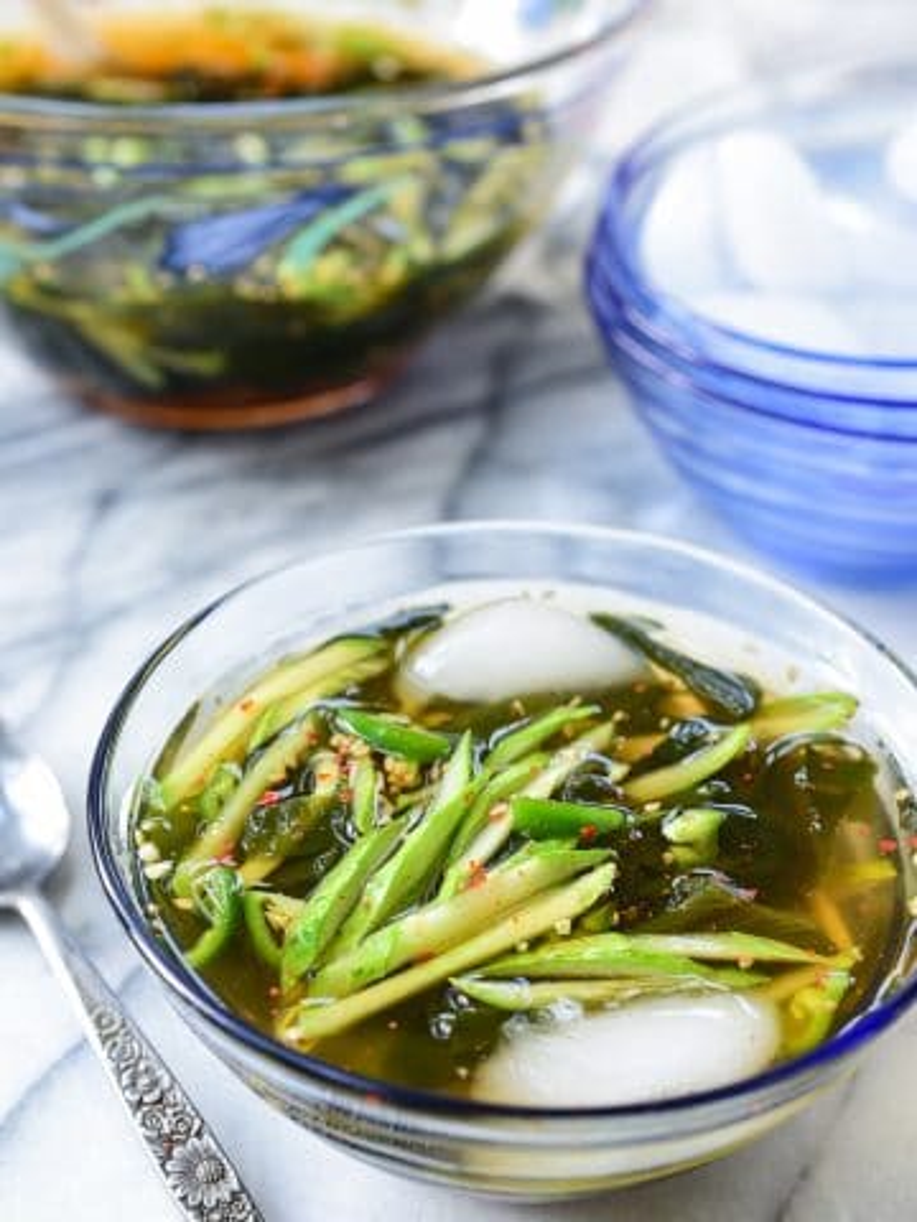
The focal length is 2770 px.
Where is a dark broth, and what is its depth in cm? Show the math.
Pixel: (742, 882)
Opposite edges: (154, 897), (887, 828)
Size in the image = √((887 - 154)² + (897 - 828)²) = 736 px
Real size ≈ 11.1 cm
Depth = focal length · real size / size in the image = 2770 · 11.1 / 736 = 41.8 cm
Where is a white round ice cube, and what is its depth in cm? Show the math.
Pixel: (632, 1052)
Opposite edges: (475, 1078), (778, 1029)
Size in the image = √((778 - 475)² + (1078 - 1029)²) = 307 px
Real size ≈ 4.3 cm
Depth = focal length · real size / size in the image = 2770 · 4.3 / 307 = 38.8 cm
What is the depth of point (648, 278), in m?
0.535
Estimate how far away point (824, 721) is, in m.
0.444
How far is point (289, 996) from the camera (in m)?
0.396
